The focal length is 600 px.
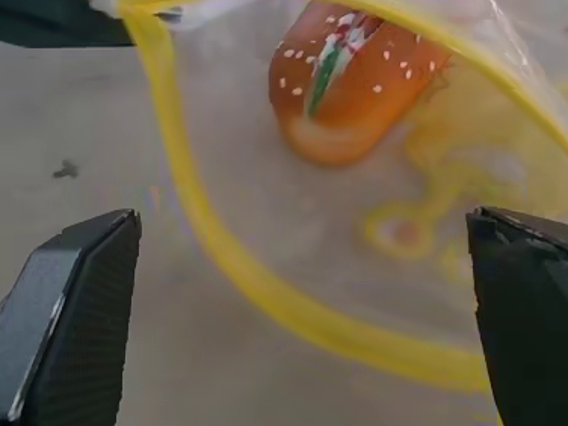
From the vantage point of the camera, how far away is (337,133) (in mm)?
174

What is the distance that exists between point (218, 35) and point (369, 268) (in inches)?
3.78

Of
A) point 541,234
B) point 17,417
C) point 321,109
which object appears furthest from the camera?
point 321,109

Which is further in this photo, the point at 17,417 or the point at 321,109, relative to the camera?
the point at 321,109

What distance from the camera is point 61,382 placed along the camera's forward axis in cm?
6.4

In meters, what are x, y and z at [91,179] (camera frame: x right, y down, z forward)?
(-0.060, -0.010, 0.180)

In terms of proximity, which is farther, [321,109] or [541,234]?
[321,109]

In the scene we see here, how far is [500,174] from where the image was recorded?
0.18 metres

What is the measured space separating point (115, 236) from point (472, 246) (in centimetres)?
5.9

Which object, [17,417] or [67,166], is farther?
[67,166]

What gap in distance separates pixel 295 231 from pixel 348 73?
0.160 feet

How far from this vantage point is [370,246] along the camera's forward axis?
0.576ft

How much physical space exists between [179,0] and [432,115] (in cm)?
9.0

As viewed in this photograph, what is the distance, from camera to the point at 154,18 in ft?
0.49

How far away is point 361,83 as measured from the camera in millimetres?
168

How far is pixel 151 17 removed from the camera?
0.15m

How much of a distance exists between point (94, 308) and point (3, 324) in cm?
1.2

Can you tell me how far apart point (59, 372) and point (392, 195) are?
0.14 metres

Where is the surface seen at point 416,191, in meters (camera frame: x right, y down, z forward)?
(0.040, -0.007, 0.185)

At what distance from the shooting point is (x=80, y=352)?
0.07m

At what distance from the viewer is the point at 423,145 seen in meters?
0.19

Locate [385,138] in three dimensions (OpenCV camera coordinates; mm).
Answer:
(33, -24, 191)

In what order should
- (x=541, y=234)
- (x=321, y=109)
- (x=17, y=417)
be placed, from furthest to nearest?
(x=321, y=109), (x=541, y=234), (x=17, y=417)
